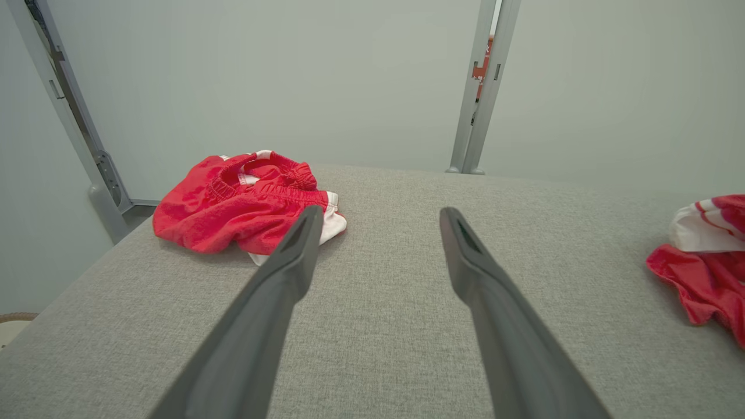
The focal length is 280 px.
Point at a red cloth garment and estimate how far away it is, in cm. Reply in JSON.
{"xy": [241, 196], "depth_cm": 25.5}
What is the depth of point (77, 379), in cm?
17.4
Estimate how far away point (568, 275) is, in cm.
25.3
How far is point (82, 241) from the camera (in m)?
0.57
